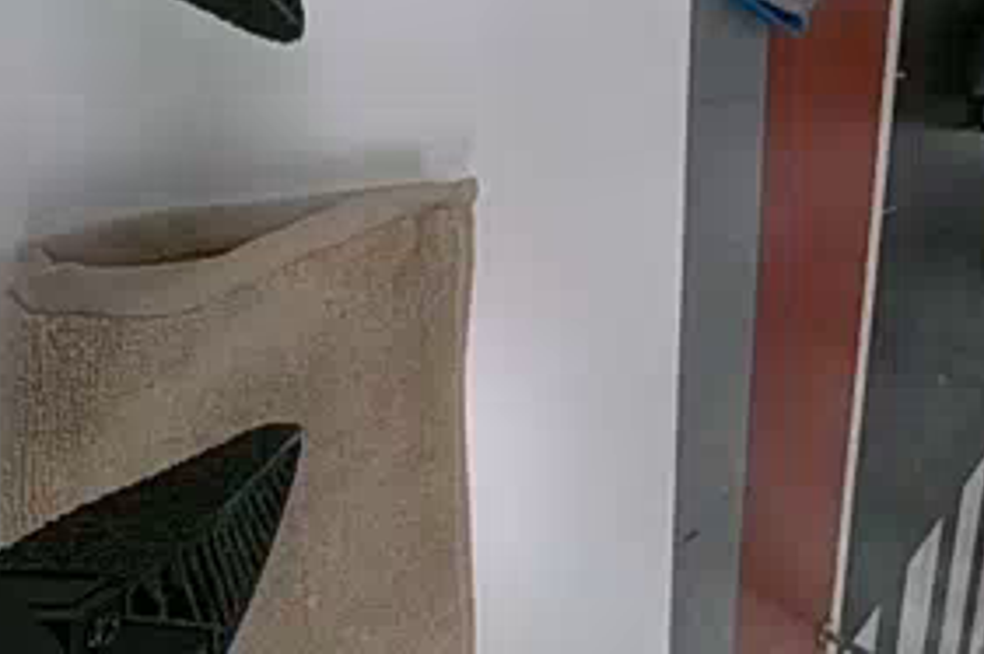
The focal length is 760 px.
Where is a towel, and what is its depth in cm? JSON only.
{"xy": [369, 393], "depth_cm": 30.1}
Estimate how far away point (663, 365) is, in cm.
46.8
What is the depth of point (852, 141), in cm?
260.1
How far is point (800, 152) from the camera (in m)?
2.309
